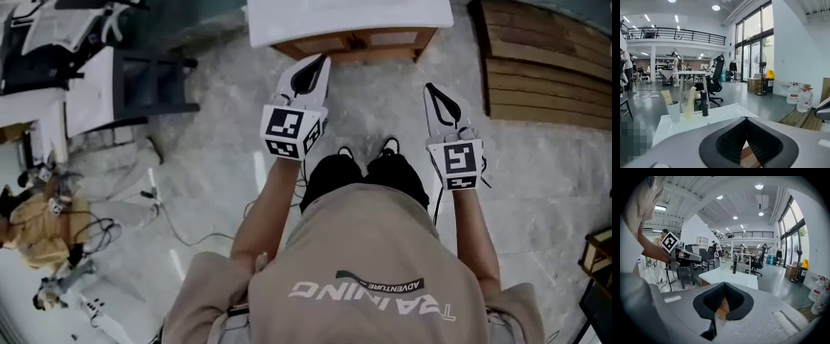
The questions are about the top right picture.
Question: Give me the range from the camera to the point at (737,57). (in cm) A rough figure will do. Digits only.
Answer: 520

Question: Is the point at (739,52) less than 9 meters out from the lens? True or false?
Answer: True

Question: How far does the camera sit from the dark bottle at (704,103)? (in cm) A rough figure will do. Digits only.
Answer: 54

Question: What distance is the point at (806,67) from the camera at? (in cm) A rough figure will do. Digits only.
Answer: 156

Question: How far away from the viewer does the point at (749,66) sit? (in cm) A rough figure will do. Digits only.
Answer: 425

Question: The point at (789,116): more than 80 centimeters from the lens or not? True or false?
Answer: True

